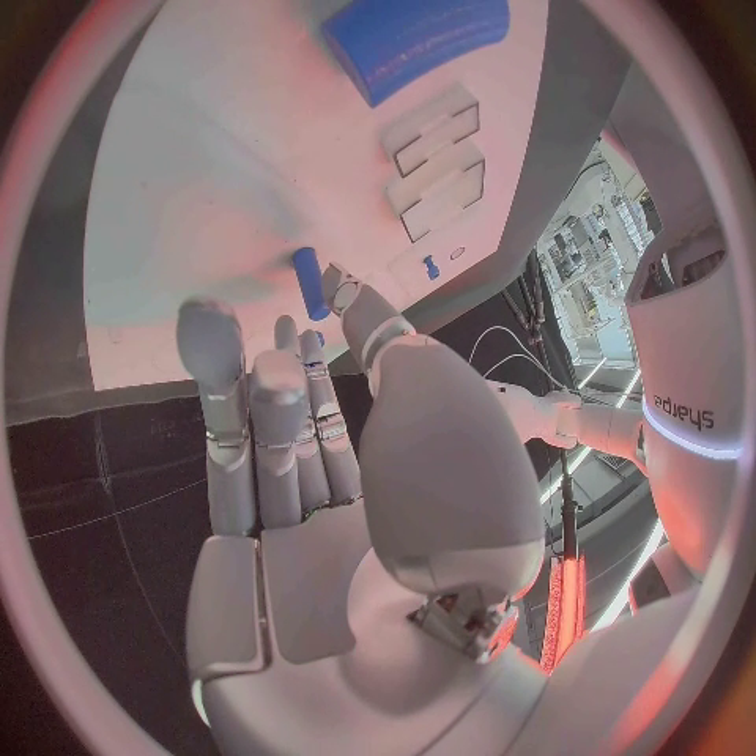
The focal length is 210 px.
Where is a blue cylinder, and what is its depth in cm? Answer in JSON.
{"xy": [306, 260], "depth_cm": 12.2}
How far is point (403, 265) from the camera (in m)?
0.218
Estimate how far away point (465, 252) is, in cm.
25.4
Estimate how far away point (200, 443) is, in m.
0.584
